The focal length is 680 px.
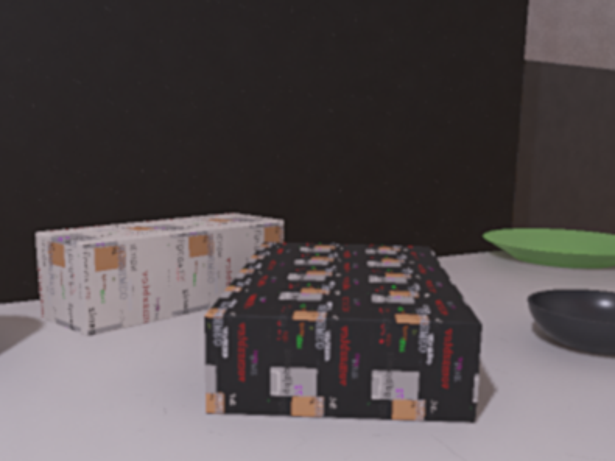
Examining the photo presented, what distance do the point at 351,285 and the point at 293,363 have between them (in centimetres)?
8.6

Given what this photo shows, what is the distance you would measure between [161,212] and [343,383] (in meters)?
0.708

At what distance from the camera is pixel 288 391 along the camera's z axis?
351mm

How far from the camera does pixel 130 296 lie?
0.511 metres

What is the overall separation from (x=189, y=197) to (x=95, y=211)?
5.46 inches

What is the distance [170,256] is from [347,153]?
674 mm

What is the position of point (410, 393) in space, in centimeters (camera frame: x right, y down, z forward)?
(5.3, 8.5, 34.7)

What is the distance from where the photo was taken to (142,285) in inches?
20.40

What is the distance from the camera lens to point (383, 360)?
1.132 ft

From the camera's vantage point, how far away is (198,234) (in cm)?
55.2

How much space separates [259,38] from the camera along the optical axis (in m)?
1.055

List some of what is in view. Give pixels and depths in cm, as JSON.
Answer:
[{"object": "plate", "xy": [567, 245], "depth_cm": 89.1}, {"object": "box", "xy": [144, 268], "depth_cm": 51.8}]

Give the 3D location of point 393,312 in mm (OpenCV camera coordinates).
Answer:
(46, 43, 357)

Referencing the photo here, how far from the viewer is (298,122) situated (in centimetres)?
110.9

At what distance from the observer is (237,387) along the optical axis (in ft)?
1.155
